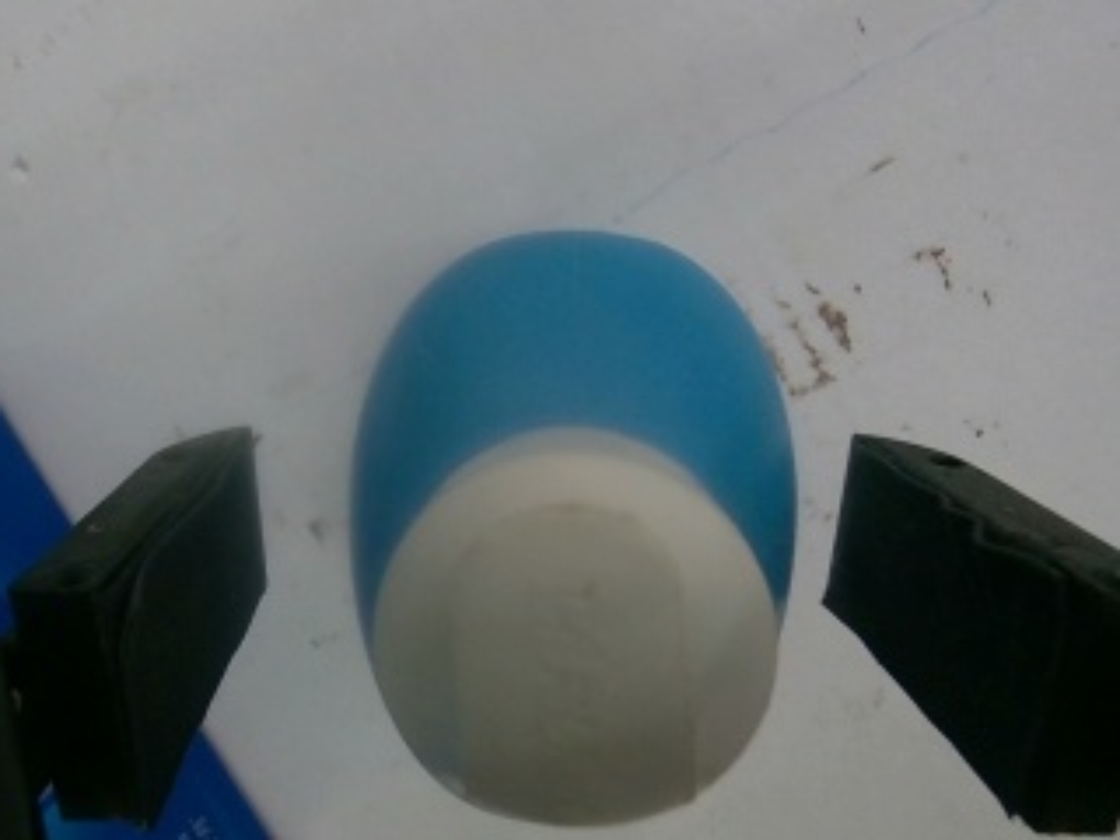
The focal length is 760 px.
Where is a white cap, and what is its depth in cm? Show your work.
Pixel: (575, 645)
Endpoints: (436, 499), (713, 776)
Apparent span = sqrt((713 - 436)^2 + (776 - 499)^2) = 392 px
Actual span ≈ 3.1 cm
Depth = focal length * actual span / apparent span = 760 * 3.1 / 392 = 6.0 cm
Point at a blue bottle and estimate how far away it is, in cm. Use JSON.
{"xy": [575, 477], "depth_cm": 5.8}
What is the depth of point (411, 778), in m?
0.277
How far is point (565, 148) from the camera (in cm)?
23.2
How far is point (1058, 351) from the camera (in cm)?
22.8
